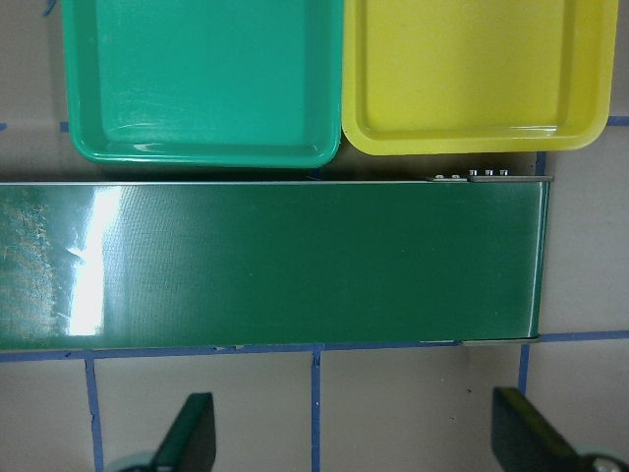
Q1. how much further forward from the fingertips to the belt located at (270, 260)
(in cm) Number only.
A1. 25.1

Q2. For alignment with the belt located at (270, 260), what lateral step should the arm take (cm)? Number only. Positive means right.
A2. -5.4

